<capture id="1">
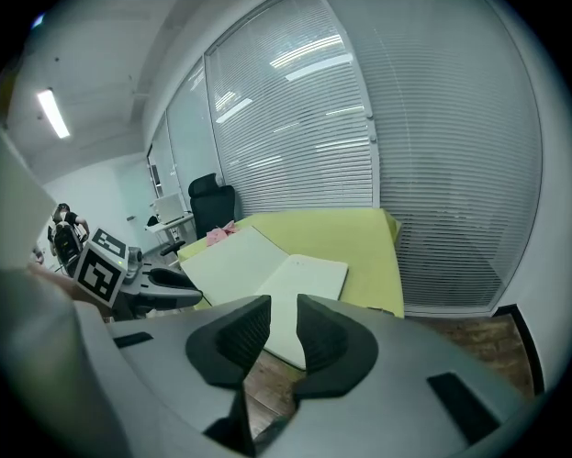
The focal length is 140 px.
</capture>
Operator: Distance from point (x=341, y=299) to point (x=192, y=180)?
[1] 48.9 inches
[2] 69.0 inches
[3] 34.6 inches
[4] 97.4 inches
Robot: 2
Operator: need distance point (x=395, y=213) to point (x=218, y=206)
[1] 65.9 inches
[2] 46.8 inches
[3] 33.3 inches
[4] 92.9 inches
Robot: 2
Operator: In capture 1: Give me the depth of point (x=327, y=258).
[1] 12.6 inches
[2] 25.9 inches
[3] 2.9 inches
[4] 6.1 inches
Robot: 1
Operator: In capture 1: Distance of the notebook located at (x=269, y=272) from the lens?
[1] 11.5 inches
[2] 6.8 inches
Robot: 1
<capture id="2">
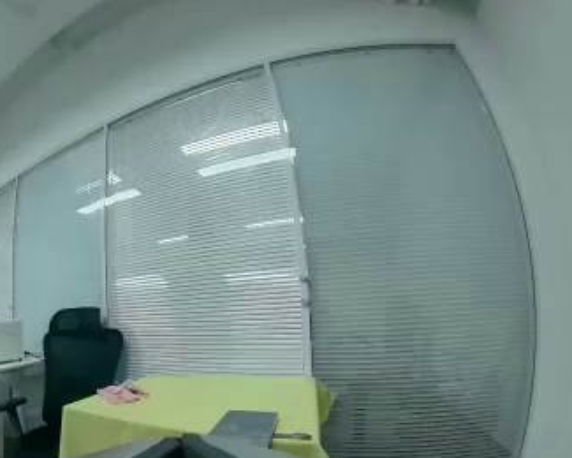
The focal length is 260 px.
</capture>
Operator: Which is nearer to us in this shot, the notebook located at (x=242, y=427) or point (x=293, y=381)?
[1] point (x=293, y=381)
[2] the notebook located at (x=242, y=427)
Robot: 2
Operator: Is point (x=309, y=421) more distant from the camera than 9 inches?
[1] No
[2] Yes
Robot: 2
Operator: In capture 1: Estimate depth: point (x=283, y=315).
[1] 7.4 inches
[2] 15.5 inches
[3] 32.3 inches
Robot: 1
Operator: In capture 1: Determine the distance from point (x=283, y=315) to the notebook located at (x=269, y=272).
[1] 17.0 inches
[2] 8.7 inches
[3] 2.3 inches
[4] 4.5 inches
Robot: 4
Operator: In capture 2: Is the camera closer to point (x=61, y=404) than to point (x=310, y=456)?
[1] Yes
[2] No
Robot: 2
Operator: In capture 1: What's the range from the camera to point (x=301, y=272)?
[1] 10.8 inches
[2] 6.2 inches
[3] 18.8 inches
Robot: 1
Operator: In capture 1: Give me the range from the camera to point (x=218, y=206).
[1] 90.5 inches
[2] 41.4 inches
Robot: 2
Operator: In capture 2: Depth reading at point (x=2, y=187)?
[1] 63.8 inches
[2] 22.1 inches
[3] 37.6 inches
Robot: 1
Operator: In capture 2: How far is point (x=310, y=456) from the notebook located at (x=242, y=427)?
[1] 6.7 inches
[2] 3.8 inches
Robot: 1
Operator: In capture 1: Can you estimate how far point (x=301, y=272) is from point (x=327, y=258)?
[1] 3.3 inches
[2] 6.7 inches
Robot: 1
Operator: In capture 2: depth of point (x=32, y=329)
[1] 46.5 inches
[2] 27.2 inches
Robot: 1
